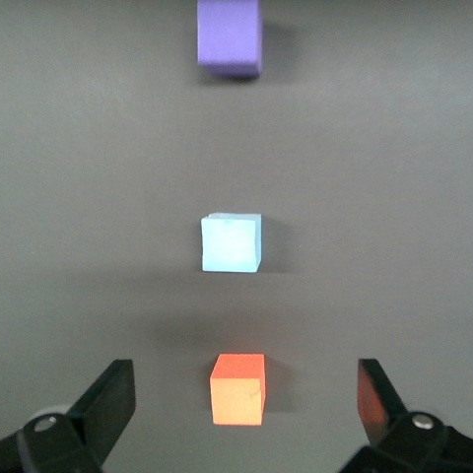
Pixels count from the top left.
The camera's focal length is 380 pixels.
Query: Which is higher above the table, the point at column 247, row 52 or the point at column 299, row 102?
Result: It's the point at column 247, row 52.
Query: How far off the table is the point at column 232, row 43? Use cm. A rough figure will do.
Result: It's 6 centimetres up.
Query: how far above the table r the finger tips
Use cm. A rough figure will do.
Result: I'd estimate 32 centimetres.
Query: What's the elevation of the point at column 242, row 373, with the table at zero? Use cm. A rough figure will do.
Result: It's 4 centimetres up.
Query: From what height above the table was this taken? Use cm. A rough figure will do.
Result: The camera is at 47 centimetres.
